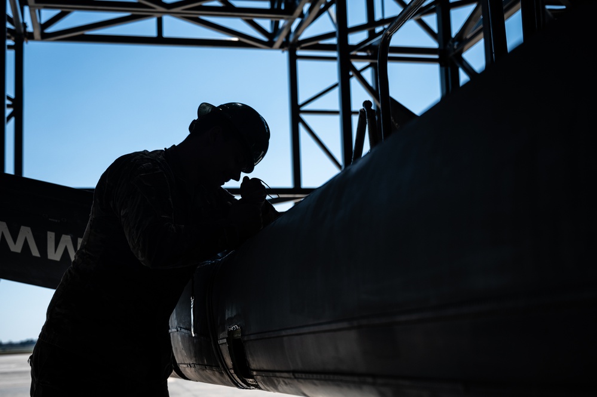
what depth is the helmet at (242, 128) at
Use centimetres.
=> The depth is 331.8 centimetres.
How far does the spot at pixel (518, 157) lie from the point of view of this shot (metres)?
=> 1.990 metres or so.
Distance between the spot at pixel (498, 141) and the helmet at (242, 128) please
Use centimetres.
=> That's roughly 143.0 centimetres.
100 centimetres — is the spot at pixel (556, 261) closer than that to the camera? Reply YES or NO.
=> NO
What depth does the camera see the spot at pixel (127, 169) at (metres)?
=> Estimated at 3.090 metres.
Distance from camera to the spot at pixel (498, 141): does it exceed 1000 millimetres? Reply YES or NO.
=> YES
